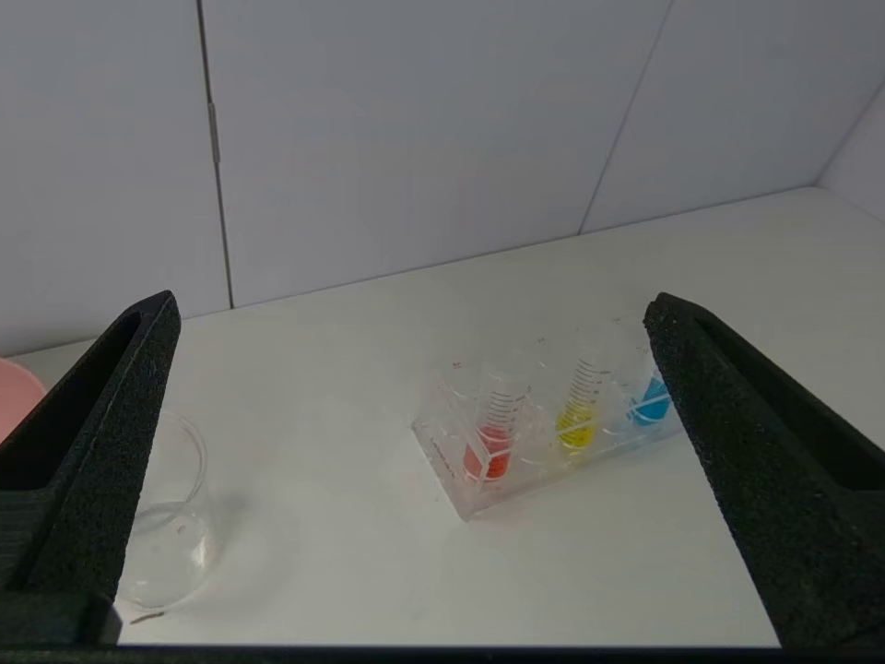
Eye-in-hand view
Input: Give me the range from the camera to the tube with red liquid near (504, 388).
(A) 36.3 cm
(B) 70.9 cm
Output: (A)
